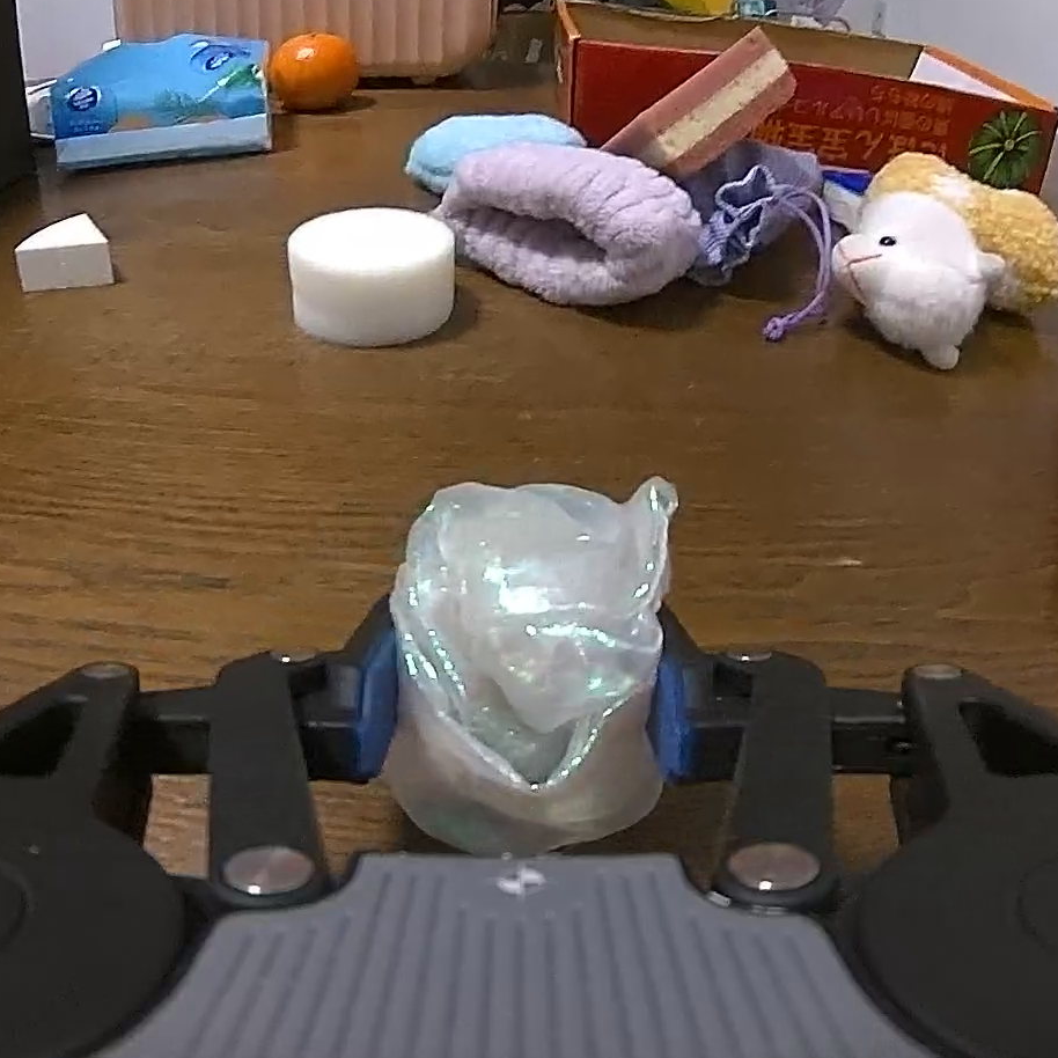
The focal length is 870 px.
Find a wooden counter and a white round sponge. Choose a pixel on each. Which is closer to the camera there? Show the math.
Wooden counter: pixel (67, 465), depth ≈ 23.2 cm
White round sponge: pixel (370, 274), depth ≈ 28.4 cm
Compare the depths: 23.2 < 28.4
Closer to the camera: wooden counter
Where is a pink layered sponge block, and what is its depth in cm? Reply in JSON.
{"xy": [704, 101], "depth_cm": 32.8}
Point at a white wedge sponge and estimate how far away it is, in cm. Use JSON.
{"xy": [64, 251], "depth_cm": 32.2}
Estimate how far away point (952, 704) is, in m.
0.09
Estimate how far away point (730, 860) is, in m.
0.06
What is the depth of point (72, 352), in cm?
28.9
